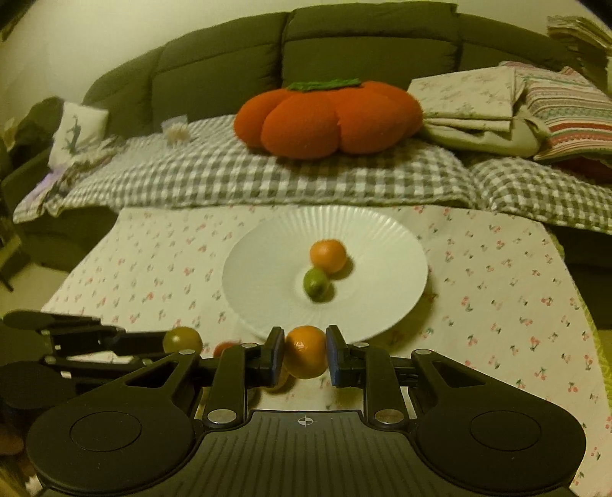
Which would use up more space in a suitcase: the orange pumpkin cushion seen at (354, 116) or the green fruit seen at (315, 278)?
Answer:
The orange pumpkin cushion.
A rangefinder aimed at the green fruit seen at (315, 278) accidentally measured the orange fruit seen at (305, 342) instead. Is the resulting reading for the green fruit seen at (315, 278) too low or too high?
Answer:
Too low.
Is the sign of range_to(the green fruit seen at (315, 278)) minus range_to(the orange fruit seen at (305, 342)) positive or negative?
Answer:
Positive.
